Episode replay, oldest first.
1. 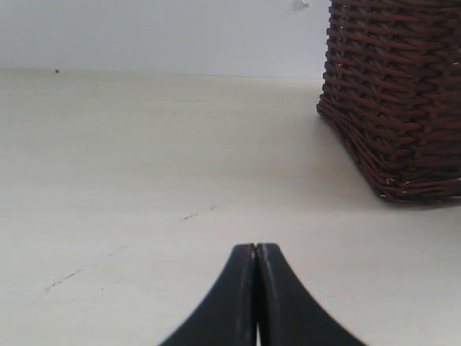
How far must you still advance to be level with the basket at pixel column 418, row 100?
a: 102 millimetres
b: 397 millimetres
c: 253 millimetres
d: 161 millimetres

c

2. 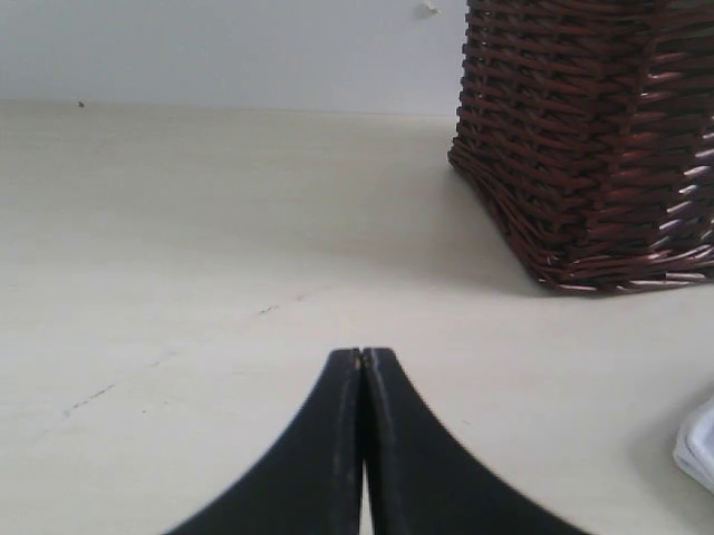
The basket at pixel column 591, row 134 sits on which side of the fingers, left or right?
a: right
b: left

a

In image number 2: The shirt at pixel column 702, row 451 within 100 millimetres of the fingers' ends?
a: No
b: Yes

a

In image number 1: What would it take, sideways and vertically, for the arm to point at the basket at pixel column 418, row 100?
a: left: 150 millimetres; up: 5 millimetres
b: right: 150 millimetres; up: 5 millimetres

b

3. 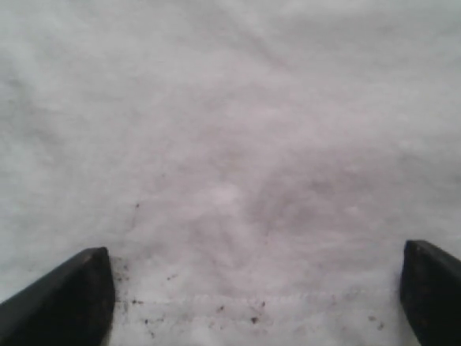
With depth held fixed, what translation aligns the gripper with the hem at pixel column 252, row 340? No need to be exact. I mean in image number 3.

Left: 1 millimetre; down: 20 millimetres

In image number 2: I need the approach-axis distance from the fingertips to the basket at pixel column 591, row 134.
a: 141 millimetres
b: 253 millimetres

b

